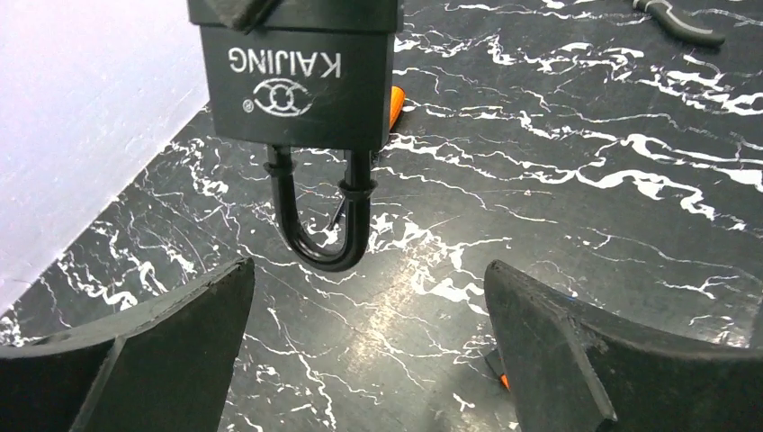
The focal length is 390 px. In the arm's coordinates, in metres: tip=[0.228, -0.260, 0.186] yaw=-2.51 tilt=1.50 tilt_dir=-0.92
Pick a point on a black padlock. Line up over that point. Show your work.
Black padlock: pixel (298, 53)
Going straight down, the gripper lands at: (368, 266)
Offset right in the picture ≈ 0.007 m (measured parallel to the ground, though from here the point appears left of the landing spot)
Offset up in the picture ≈ 0.017 m
Picture right, in the arm's axes = (cos(yaw), sin(yaw)) = (cos(-2.51), sin(-2.51)) = (-0.807, -0.590)
Picture up, in the arm's axes = (-sin(yaw), cos(yaw)) = (0.590, -0.807)
Move = offset right * picture right + offset up * picture up = 0.007 * (-0.807, -0.590) + 0.017 * (0.590, -0.807) = (0.004, -0.018) m
Target = tip + move = (0.228, -0.260) + (0.004, -0.018) = (0.232, -0.278) m
Distance to move = sqrt(0.004^2 + (-0.018)^2) = 0.018 m
Lined up before moving (within 0.02 m)? 0.018 < 0.02, so yes
